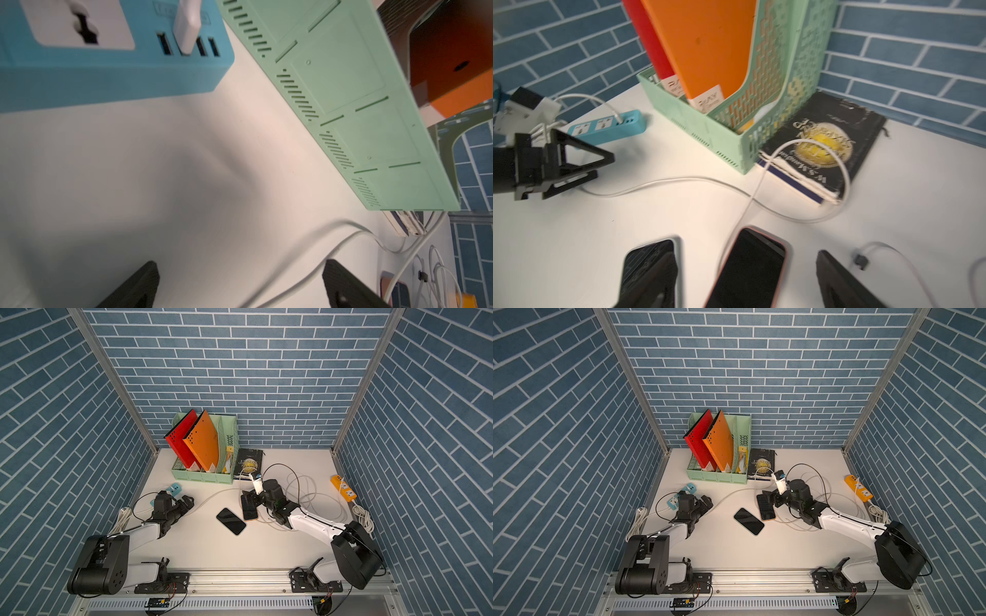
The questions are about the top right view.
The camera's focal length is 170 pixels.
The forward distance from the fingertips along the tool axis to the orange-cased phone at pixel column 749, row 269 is 7.6 centimetres.
